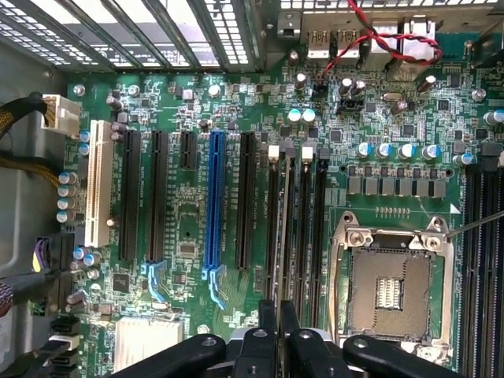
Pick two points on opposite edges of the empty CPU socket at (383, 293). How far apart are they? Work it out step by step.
Actual size ≈ 4.8 cm
Edges: (351, 292), (428, 295)
Size in pixels = √((428 - 351)² + (295 - 292)²) = 77 px
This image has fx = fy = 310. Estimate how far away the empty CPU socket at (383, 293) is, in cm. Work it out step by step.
Depth = focal length × actual size / size in pixels = 310 × 4.8 / 77 = 19.3 cm
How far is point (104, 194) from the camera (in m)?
0.213
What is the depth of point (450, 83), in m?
0.197
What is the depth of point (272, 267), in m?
0.207
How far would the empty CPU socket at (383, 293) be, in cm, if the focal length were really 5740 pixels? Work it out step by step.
Depth = focal length × actual size / size in pixels = 5740 × 4.8 / 77 = 357.8 cm
